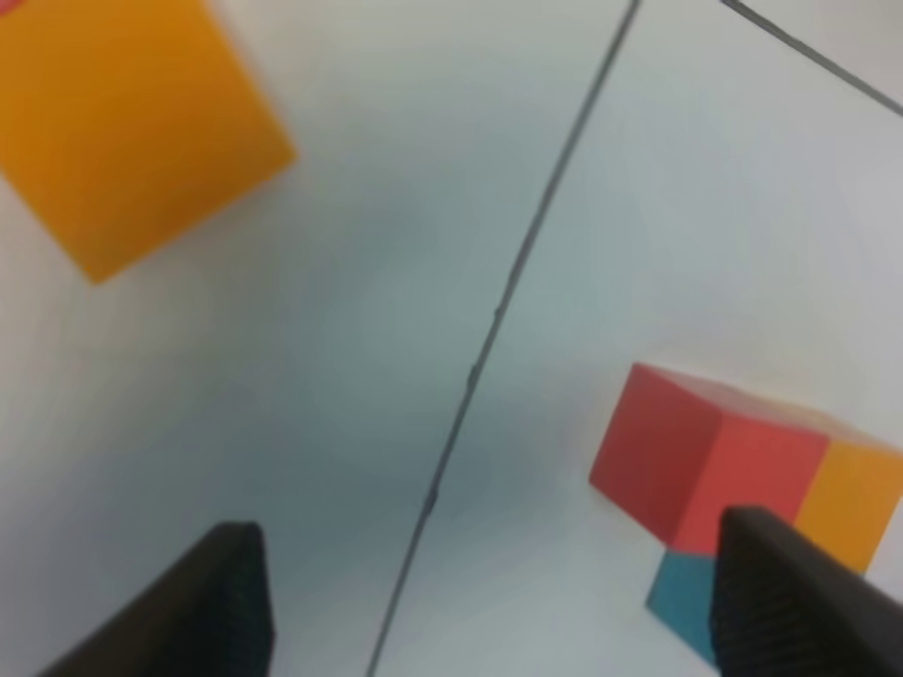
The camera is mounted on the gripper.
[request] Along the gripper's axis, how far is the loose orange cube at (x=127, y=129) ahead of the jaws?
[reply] 0.039 m
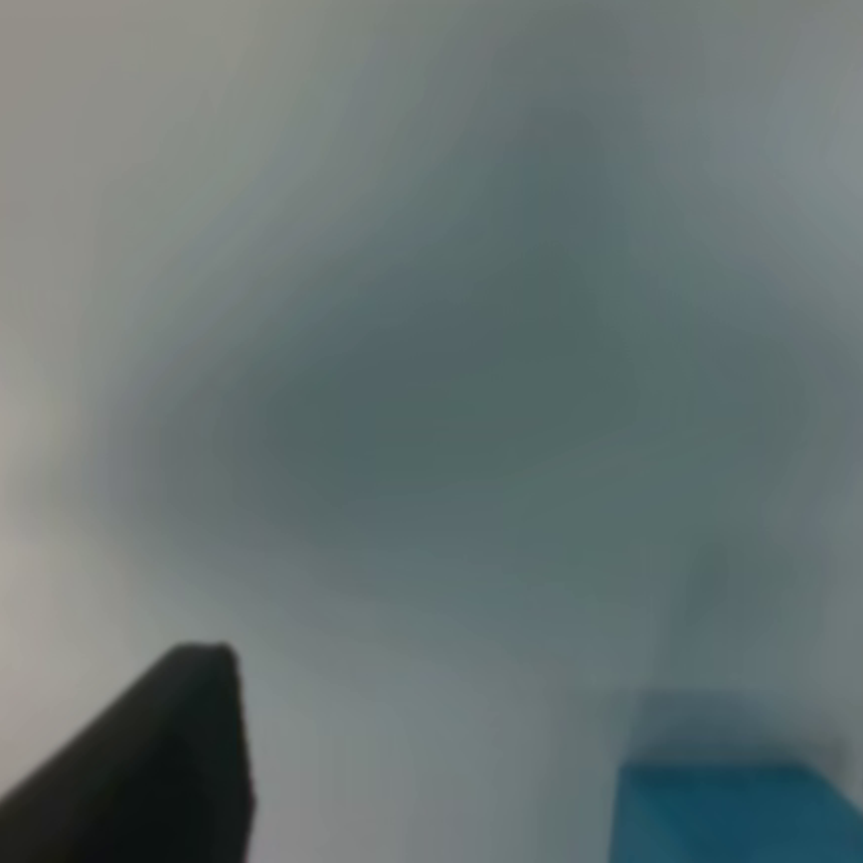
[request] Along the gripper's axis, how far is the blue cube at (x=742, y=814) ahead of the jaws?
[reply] 0.063 m
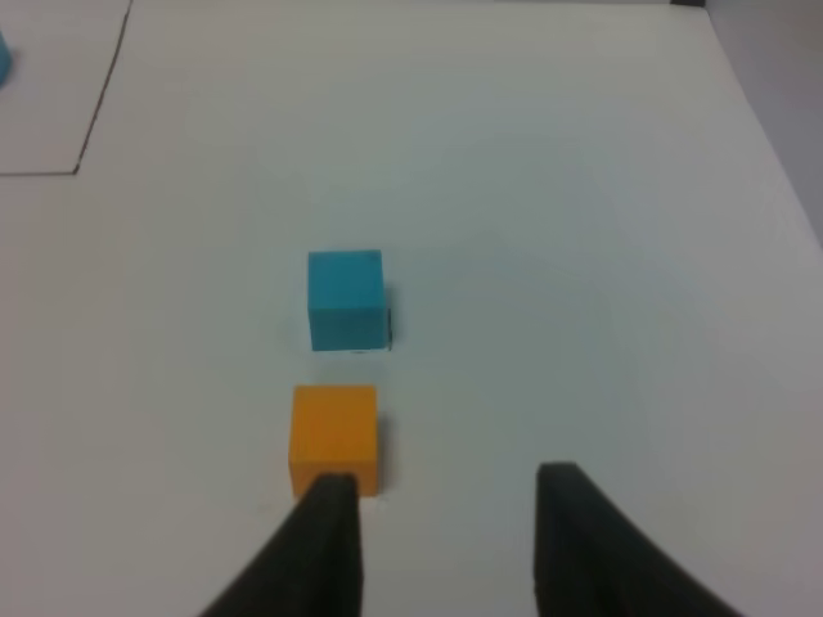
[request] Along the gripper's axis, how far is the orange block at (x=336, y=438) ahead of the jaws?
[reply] 0.206 m
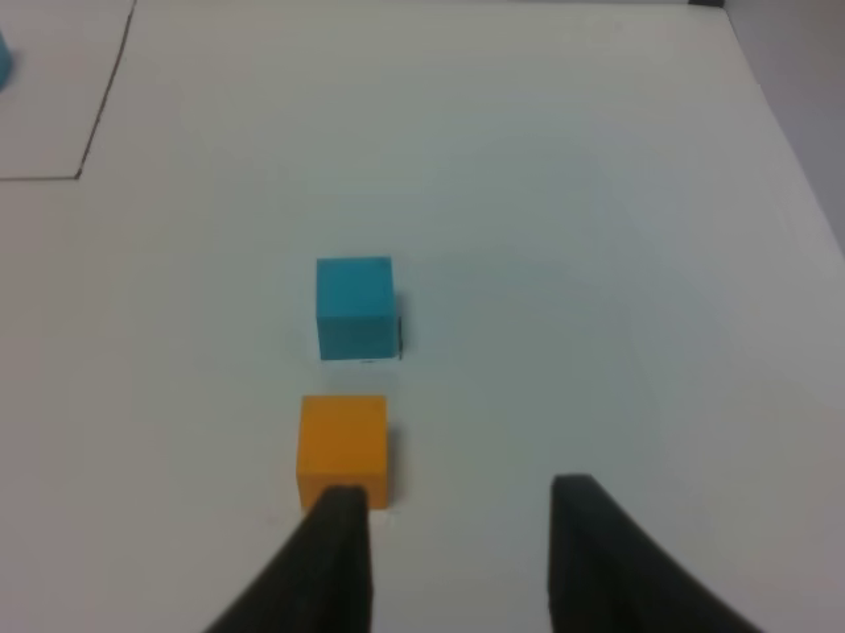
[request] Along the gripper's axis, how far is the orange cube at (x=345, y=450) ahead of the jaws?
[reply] 0.207 m
